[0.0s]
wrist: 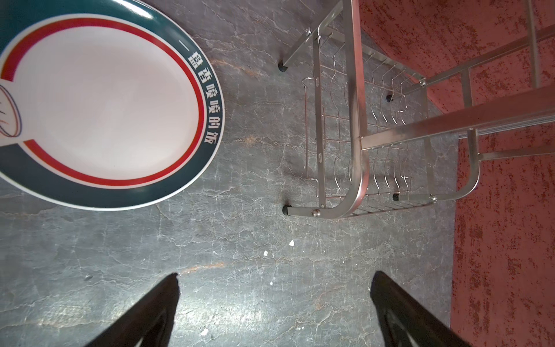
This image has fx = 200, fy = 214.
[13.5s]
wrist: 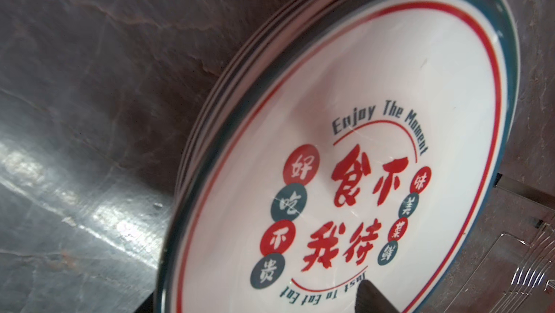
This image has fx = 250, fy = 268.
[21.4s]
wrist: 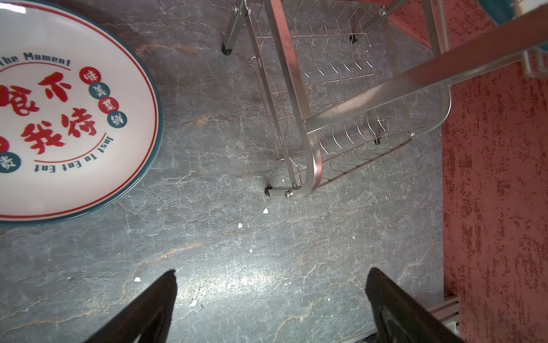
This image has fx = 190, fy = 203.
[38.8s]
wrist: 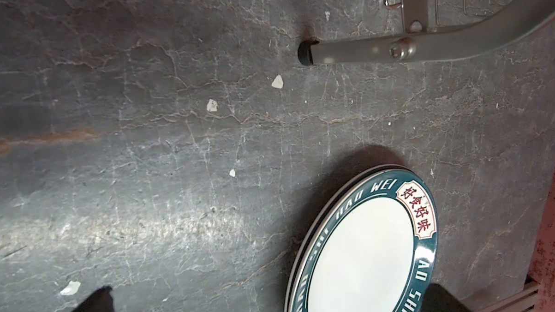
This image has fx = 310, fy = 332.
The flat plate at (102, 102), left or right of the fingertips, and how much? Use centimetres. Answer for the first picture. 16.8 cm to the left
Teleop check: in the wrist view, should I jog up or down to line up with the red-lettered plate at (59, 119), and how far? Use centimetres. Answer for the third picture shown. 4.3 cm up
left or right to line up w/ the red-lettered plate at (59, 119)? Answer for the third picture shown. left
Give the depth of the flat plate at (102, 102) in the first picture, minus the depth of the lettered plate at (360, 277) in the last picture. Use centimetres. -9.3 cm
